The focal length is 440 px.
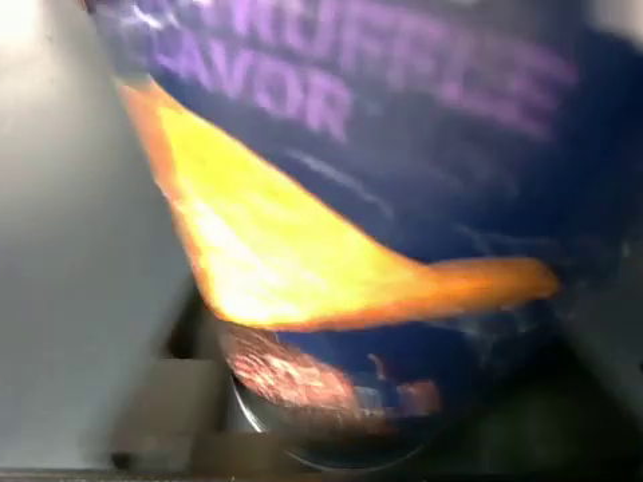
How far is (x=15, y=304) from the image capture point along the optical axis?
152 mm

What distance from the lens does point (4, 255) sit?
160 millimetres

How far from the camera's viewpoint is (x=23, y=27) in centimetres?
23.2

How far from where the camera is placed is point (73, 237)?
6.47 inches

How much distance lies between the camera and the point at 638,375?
0.116 m

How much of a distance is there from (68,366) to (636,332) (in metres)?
0.168

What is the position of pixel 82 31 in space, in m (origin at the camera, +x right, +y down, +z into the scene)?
(-0.128, -0.112, 0.231)

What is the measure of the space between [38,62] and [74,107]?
4.3 centimetres

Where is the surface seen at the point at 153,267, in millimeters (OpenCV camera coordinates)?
(-62, 10, 160)

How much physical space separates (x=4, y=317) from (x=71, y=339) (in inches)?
1.01

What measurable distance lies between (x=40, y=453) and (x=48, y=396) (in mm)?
16

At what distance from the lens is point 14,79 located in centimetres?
20.9

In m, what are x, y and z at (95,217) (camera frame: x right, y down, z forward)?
(-0.088, -0.009, 0.169)

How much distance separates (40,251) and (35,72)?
0.106 metres

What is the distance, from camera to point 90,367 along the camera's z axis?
0.467 ft

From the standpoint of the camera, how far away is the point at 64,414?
13.5 centimetres

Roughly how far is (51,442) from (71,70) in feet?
0.564

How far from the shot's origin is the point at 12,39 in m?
0.226
